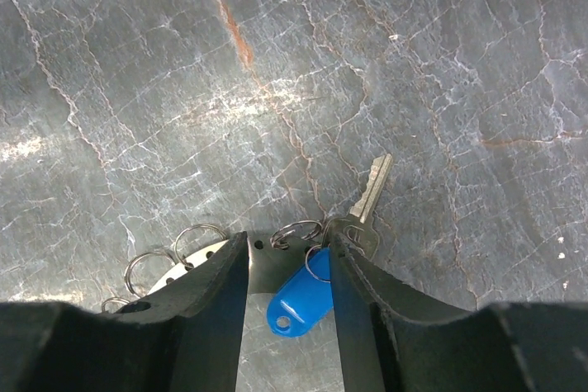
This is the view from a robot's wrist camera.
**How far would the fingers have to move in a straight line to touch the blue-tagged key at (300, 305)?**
The separation between the fingertips and the blue-tagged key at (300, 305) measures 2.8 cm.

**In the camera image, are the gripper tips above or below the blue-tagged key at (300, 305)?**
In the camera image, the gripper tips are above the blue-tagged key at (300, 305).

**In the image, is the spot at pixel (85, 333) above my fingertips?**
No.

